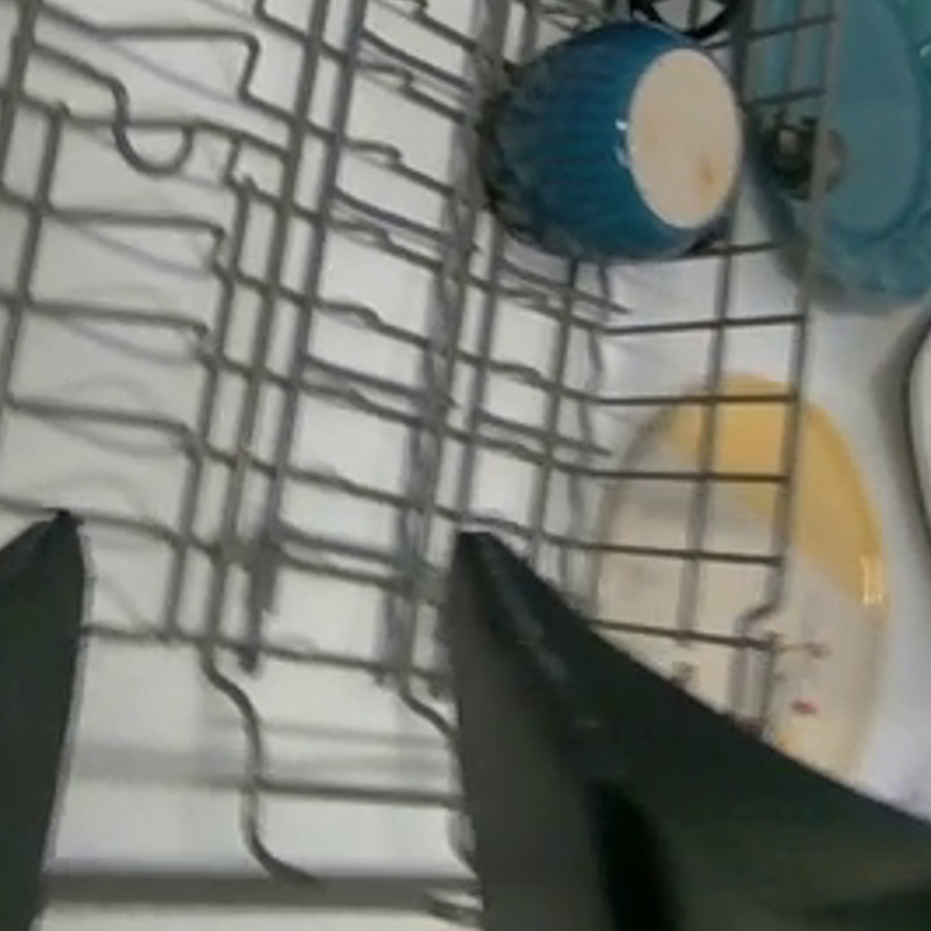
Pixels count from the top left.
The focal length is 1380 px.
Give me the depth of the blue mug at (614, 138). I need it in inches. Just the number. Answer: 18.1
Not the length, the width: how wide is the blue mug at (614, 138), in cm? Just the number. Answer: 9.3
